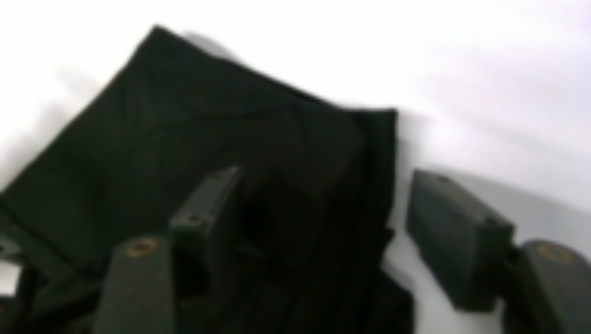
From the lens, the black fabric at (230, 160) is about 137 millimeters away.
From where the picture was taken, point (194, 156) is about 151 millimeters away.
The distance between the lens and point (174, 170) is 155 millimeters.
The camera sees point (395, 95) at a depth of 117 millimeters.
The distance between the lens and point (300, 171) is 109 millimeters.
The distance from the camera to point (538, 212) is 89 millimeters.
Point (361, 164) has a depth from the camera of 98 millimeters.
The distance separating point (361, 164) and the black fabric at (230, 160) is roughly 64 millimeters.
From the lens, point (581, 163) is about 87 millimeters away.
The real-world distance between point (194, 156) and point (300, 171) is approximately 67 millimeters.
